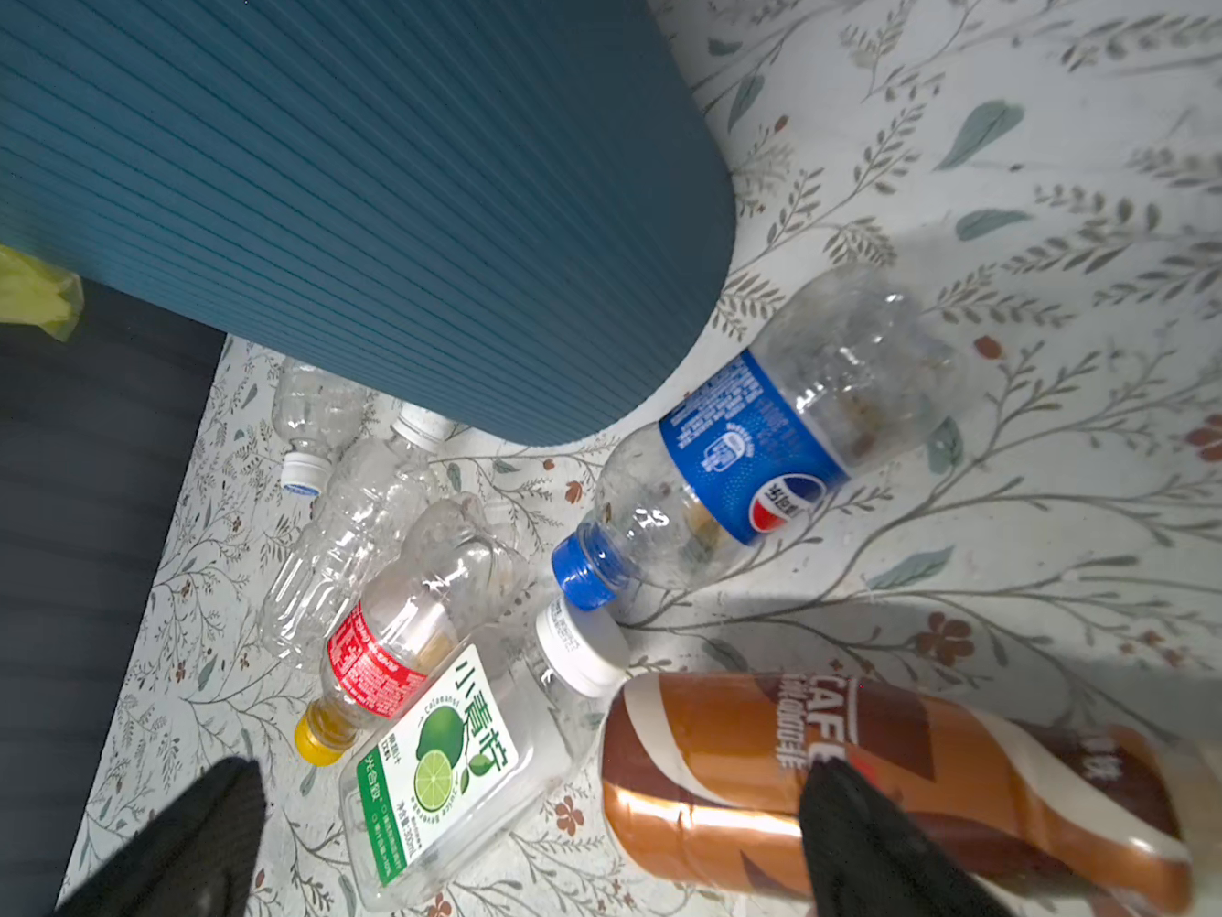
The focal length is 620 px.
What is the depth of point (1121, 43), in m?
0.22
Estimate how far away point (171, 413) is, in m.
0.74
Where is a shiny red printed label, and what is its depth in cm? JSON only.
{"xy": [378, 680], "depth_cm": 29.5}
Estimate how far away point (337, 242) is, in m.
0.18
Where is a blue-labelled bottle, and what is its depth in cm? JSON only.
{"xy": [835, 391], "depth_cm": 19.6}
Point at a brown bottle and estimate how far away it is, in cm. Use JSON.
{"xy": [1055, 810], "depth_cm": 14.4}
